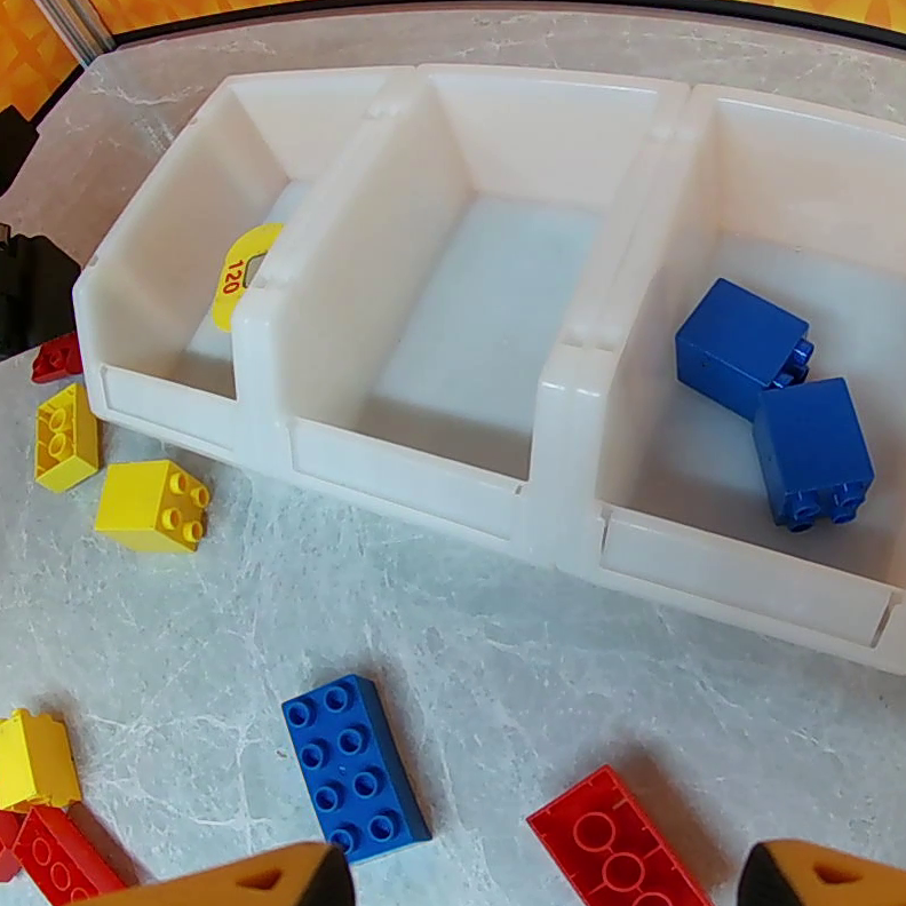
1. The red lego at (627, 873): still ahead of the fingertips after they advance 20 cm in the direction they face?
1) Yes
2) No
2)
2. For the fingers to point straight at the red lego at (627, 873), how much horizontal and vertical travel is needed?
1) left by 2.9 cm; up by 12.4 cm
2) right by 2.9 cm; up by 12.4 cm
3) left by 2.9 cm; down by 12.4 cm
4) right by 2.9 cm; down by 12.4 cm
4)
3. lateral offset of the blue lego at (352, 768) from the gripper fingers?
1) right by 6.1 cm
2) left by 6.1 cm
2)
4. By how much should the gripper move forward to bring its tips level with the blue lego at (352, 768)?
1) 25.1 cm
2) 5.3 cm
3) 2.4 cm
4) 11.5 cm
4)
